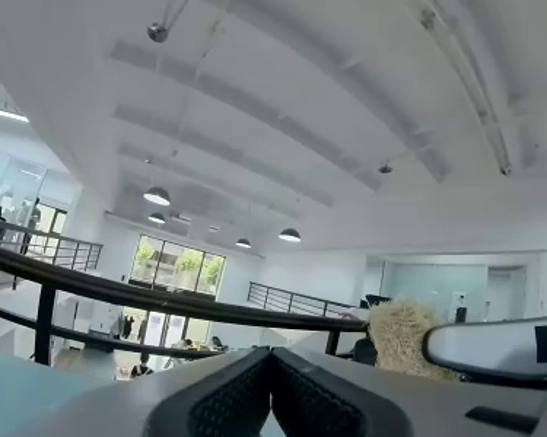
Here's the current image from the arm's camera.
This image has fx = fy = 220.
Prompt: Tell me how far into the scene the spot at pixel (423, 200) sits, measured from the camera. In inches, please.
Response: Approximately 152.7 in.

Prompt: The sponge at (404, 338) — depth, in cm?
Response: Its depth is about 11.7 cm.

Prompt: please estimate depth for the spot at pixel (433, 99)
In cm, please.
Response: Around 231.4 cm.

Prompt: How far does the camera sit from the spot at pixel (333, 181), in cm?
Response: Close to 481.4 cm.

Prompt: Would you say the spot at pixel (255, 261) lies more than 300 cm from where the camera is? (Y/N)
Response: Y

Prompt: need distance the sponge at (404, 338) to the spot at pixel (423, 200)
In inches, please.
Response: They're about 187.9 in apart.

